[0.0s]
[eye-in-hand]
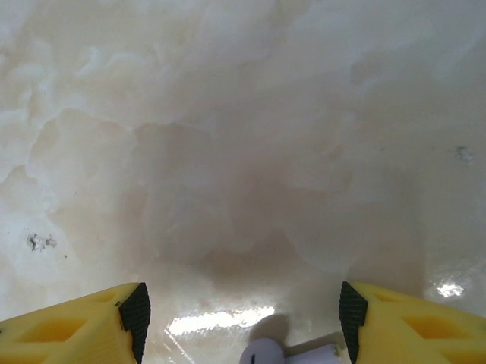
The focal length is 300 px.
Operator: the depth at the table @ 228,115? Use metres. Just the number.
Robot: 0.094
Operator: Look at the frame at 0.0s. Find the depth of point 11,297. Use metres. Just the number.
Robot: 0.127
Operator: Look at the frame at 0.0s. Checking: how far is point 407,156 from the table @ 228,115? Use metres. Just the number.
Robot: 0.054
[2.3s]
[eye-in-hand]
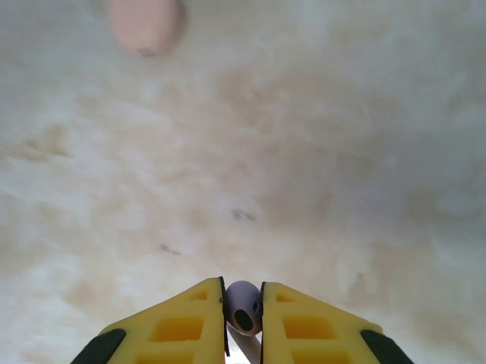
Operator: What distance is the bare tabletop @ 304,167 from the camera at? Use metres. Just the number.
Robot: 0.169
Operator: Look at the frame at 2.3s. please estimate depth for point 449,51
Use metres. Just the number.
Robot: 0.151
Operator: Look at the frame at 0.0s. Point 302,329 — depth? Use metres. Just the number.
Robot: 0.097
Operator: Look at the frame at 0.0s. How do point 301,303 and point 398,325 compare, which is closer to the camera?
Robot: point 398,325
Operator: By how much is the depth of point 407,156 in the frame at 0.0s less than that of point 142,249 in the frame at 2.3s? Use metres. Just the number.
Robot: 0.112
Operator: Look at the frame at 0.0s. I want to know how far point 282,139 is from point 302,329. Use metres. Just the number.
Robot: 0.062
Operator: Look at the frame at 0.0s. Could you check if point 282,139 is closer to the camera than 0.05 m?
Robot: no
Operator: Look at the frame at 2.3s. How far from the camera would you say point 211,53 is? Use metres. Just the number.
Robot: 0.189
